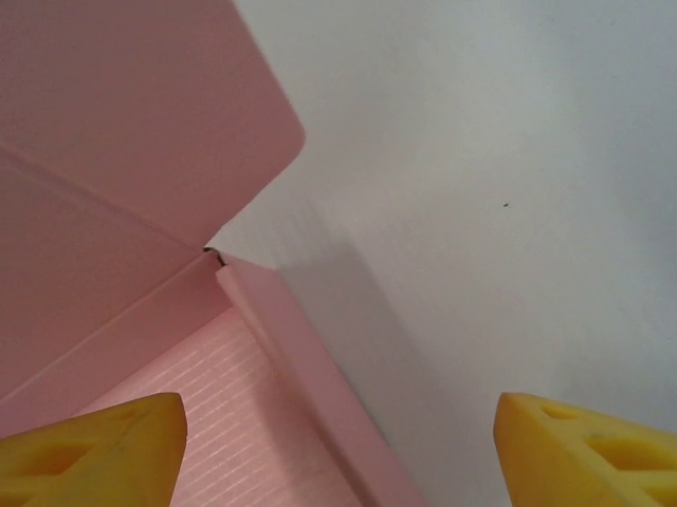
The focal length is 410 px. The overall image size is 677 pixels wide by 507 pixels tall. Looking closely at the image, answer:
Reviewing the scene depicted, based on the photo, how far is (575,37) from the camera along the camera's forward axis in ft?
0.428

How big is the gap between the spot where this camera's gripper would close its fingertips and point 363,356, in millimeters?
36

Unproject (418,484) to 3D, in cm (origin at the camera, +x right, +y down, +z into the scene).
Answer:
(2.3, 7.0, 12.3)

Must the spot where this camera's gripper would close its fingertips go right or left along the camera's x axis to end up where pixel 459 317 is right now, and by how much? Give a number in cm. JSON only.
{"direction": "right", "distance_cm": 3.6}

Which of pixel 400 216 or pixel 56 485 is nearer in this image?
pixel 56 485

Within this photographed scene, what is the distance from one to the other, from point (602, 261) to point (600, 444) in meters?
0.069

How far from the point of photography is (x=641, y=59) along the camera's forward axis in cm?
12.7

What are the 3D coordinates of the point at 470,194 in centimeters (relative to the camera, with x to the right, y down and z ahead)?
(4.1, -1.8, 13.0)

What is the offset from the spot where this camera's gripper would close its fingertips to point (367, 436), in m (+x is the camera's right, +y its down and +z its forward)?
(0.007, 0.015, 0.021)

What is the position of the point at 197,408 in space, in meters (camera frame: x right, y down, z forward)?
(-0.047, 0.051, 0.134)

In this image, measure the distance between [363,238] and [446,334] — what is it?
0.130 feet

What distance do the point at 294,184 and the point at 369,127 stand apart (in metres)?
0.031

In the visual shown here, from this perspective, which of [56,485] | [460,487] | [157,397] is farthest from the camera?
[460,487]

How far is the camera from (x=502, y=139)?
0.130 metres

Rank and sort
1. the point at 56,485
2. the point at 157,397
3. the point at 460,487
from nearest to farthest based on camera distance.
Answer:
1. the point at 56,485
2. the point at 157,397
3. the point at 460,487

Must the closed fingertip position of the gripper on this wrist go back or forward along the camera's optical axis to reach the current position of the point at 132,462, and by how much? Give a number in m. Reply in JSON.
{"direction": "back", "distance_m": 0.023}

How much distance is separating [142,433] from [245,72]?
2.55 inches

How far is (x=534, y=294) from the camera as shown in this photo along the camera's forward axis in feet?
0.409

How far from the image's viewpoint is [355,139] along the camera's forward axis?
5.35 inches

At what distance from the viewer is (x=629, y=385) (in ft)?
0.390

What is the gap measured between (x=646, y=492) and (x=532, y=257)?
7.8 centimetres

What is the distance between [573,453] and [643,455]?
0.015 m

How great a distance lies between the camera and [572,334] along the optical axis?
0.401ft

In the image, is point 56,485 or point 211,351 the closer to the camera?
point 56,485

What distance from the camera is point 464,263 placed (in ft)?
0.420

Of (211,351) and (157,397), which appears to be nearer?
(157,397)

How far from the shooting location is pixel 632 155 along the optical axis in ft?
0.410
